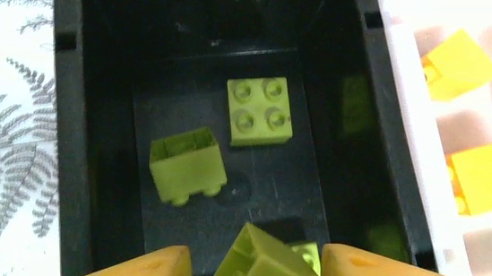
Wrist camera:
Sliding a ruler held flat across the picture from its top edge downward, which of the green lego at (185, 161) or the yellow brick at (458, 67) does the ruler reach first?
the yellow brick
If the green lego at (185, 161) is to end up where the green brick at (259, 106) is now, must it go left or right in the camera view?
right
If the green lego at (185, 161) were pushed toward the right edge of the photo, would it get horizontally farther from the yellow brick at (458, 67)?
no
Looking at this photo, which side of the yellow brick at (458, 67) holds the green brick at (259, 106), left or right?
left
